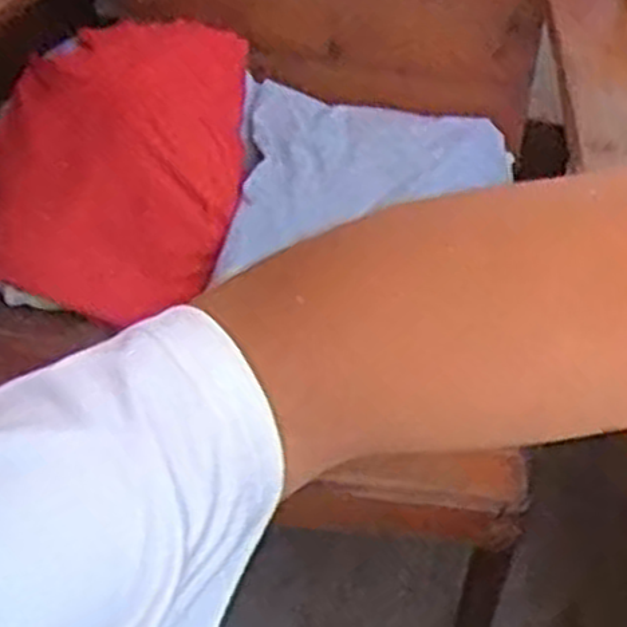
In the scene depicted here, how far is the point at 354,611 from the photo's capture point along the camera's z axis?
1.04 metres

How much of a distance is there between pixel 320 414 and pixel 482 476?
501mm

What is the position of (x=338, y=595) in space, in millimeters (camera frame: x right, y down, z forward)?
(25, 289, 1043)

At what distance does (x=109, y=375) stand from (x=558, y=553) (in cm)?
88.4

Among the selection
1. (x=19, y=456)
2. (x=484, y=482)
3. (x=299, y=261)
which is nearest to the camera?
(x=19, y=456)

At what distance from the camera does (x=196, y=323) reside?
0.948 feet

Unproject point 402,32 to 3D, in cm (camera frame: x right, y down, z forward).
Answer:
(9.5, -29.9, 109.0)

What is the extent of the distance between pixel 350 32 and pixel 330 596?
23.45 inches

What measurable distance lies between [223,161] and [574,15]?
38.2cm

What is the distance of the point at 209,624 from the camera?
1.056ft

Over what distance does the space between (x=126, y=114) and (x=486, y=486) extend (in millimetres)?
505

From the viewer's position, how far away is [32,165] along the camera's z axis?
0.98 meters

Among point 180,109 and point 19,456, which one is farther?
point 180,109

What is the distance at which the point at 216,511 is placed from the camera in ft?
0.91

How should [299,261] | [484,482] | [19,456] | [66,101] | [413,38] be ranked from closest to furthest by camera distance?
[19,456] < [299,261] < [484,482] < [66,101] < [413,38]

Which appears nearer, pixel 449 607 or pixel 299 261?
pixel 299 261

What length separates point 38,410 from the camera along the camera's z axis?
0.27 meters

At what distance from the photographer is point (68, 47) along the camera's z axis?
0.99 metres

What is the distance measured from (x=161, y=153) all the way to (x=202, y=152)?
40mm

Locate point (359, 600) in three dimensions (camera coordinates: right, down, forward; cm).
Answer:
(4.8, 29.6, 104.6)

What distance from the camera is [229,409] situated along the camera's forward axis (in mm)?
275

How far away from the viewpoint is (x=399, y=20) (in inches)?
42.48

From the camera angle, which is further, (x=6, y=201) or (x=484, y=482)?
(x=6, y=201)
